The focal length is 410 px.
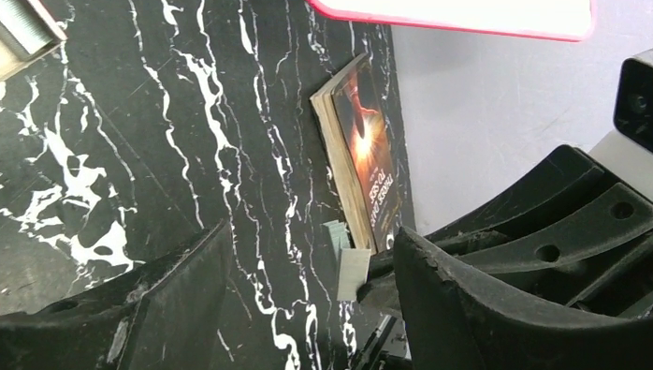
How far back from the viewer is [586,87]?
542 millimetres

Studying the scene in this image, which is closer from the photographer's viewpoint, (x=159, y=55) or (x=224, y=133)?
(x=159, y=55)

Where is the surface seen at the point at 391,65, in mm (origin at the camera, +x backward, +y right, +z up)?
(-579, 93, 171)

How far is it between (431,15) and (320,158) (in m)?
0.156

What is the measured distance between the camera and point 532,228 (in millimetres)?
189

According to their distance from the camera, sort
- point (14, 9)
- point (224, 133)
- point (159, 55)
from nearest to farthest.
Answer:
point (14, 9), point (159, 55), point (224, 133)

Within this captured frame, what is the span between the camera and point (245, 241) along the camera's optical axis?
0.940ft

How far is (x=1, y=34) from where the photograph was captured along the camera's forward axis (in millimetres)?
151

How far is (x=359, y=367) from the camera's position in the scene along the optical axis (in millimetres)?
449

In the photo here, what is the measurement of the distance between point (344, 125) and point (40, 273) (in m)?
0.290

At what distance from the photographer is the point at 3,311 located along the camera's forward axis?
0.506ft

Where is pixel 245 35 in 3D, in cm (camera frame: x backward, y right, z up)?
(-29.3, -5.9, 10.9)

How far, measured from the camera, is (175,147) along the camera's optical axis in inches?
9.14

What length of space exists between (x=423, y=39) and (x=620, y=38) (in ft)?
0.812

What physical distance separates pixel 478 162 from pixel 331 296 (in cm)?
35.9

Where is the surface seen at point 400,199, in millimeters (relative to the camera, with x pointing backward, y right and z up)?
(-594, 108, -20)

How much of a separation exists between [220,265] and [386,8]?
9.34 inches

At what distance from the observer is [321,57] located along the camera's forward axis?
39.5 centimetres

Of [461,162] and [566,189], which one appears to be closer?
[566,189]

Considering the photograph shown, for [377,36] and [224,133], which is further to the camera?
[377,36]

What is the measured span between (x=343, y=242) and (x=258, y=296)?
0.485 ft

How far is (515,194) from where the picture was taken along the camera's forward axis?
7.69 inches

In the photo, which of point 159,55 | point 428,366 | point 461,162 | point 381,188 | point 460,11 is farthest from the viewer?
point 461,162
